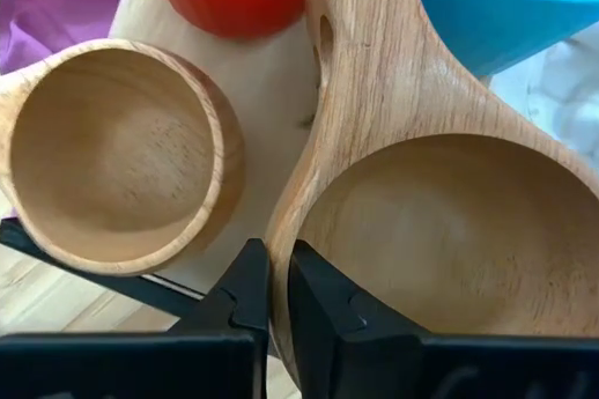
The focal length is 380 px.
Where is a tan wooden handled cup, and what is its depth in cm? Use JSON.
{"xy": [101, 132], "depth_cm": 18.3}
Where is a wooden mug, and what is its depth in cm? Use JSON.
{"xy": [452, 208], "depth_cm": 13.1}
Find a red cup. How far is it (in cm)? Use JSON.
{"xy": [242, 10], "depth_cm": 15.7}
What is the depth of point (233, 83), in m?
0.188
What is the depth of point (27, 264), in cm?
34.9
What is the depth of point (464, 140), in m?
0.103
